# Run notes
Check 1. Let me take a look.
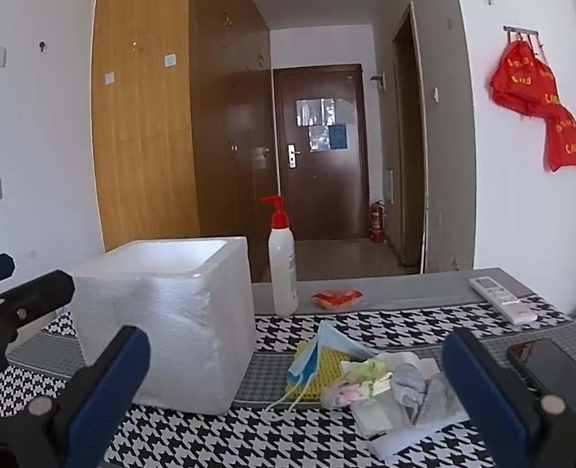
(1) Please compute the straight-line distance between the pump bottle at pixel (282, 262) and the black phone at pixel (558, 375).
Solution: 44.3 cm
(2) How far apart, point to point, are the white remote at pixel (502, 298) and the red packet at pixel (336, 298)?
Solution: 29.5 cm
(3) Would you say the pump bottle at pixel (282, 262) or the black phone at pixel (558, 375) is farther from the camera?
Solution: the pump bottle
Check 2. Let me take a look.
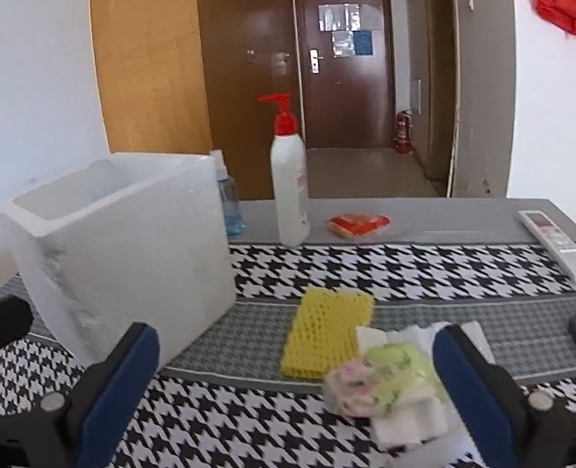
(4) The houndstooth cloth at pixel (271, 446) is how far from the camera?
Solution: 22.3 cm
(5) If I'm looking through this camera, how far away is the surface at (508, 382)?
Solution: 7.1 cm
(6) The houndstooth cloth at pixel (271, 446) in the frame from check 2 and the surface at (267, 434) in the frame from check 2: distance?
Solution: 1.2 cm
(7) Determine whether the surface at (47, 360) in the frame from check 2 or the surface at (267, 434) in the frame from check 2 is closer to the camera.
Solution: the surface at (267, 434) in the frame from check 2
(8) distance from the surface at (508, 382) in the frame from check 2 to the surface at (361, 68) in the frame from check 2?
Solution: 396.2 cm
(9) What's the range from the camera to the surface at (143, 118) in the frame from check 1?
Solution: 158.2 cm
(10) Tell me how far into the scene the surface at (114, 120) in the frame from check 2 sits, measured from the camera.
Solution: 154.6 cm
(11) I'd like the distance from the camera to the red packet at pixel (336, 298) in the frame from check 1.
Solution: 60.4 cm
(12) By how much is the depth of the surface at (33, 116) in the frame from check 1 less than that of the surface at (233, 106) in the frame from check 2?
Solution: 57.1 cm
